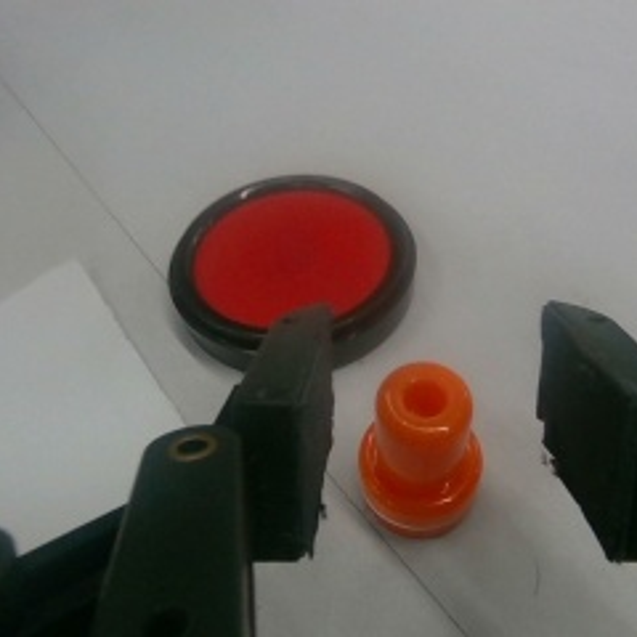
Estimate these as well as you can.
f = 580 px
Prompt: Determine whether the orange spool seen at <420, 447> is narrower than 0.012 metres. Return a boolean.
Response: false

